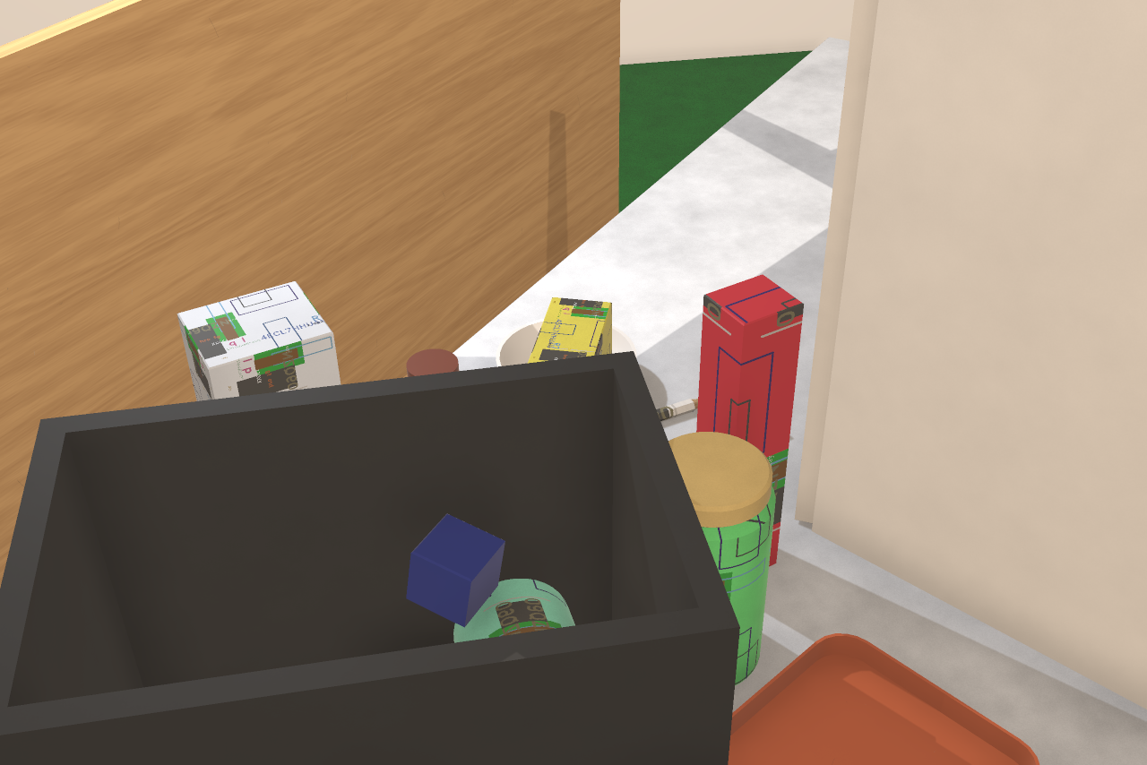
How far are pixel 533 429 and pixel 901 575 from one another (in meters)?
0.306

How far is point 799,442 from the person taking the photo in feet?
3.208

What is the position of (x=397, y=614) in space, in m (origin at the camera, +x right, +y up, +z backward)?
(-0.101, -0.133, -0.753)

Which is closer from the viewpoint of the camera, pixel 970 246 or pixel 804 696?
pixel 970 246

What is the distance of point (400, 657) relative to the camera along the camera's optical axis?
1.710 feet

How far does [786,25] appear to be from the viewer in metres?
3.778

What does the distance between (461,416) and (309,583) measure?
13.7 centimetres

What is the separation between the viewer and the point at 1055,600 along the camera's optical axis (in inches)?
30.77

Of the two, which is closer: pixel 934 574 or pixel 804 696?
pixel 804 696

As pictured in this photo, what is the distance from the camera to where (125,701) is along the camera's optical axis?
50.5 cm

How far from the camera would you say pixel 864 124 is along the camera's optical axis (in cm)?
72.1

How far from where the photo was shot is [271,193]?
128.3 cm

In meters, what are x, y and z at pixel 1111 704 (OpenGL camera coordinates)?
(0.317, -0.190, -0.775)

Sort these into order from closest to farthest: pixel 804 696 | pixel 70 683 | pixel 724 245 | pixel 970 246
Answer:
pixel 70 683, pixel 970 246, pixel 804 696, pixel 724 245

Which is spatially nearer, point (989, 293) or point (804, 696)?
point (989, 293)

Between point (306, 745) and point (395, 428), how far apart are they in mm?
193

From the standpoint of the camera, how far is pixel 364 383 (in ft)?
2.200

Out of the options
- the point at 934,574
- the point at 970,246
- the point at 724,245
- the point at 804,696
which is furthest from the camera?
the point at 724,245

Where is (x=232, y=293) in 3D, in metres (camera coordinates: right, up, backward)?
(-0.332, 0.087, -1.279)

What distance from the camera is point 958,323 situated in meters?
0.739

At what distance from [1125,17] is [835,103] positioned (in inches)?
34.48

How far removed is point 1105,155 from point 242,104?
82.0 centimetres

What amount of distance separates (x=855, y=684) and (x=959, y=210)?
288 millimetres
